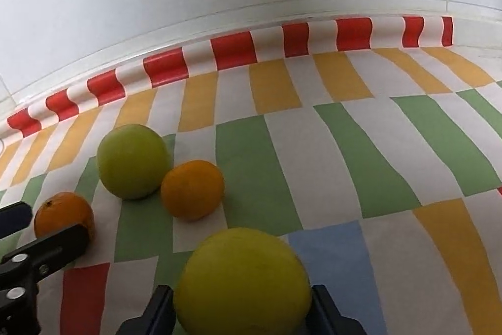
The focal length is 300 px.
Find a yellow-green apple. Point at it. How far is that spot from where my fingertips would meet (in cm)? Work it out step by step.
Where the fingertips would meet: at (243, 293), depth ≈ 12.9 cm
Yellow-green apple: at (241, 290), depth ≈ 9.4 cm
Forward = object depth - fingertip depth = 9.4 - 12.9 = -3.5 cm
Right of the fingertips ≈ -0.1 cm
Down from the fingertips ≈ -1.1 cm
Total distance = sqrt(forward^2 + right^2 + down^2) = sqrt((-3.5)^2 + (-0.1)^2 + (-1.1)^2) = 3.7 cm
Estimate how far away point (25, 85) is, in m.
0.299
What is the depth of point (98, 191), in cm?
21.1
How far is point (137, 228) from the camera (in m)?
0.178
